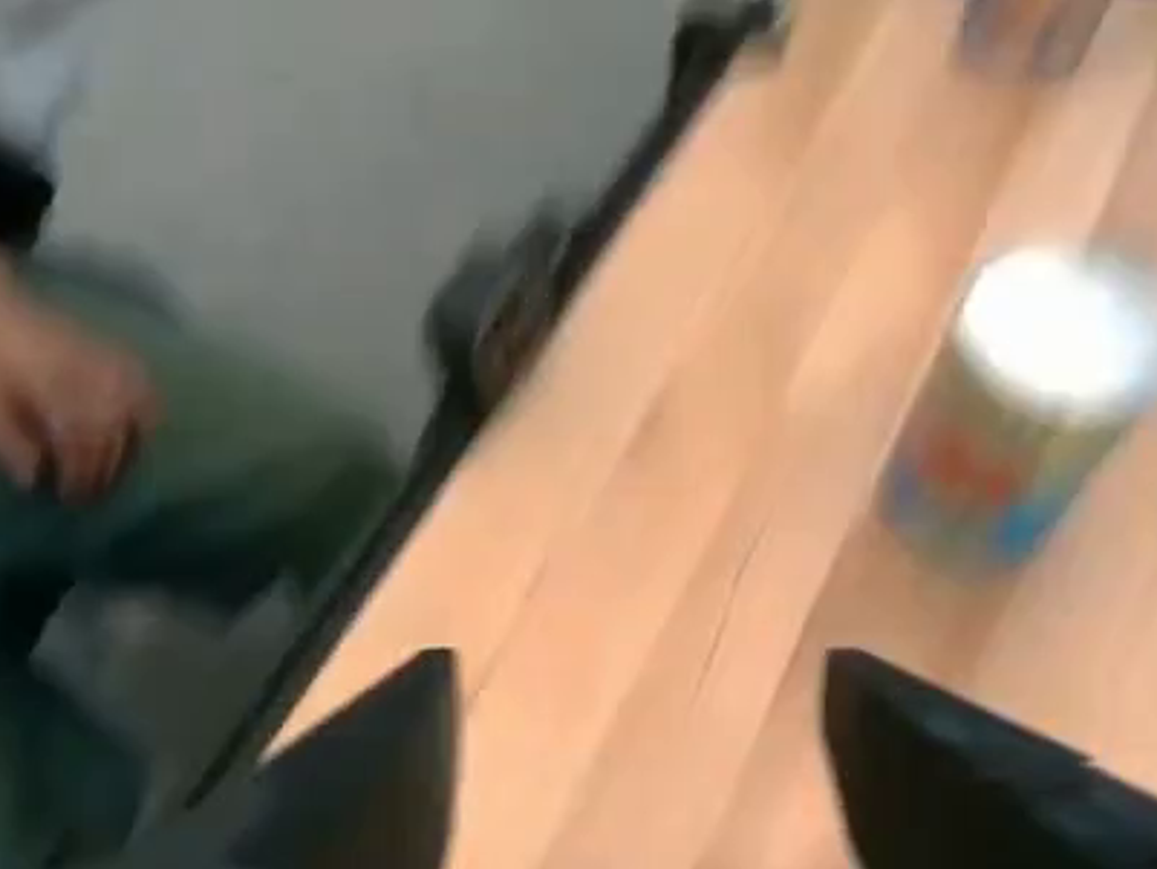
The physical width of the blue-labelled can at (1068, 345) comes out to 5.7cm.
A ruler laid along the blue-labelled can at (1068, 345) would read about 11.4cm.
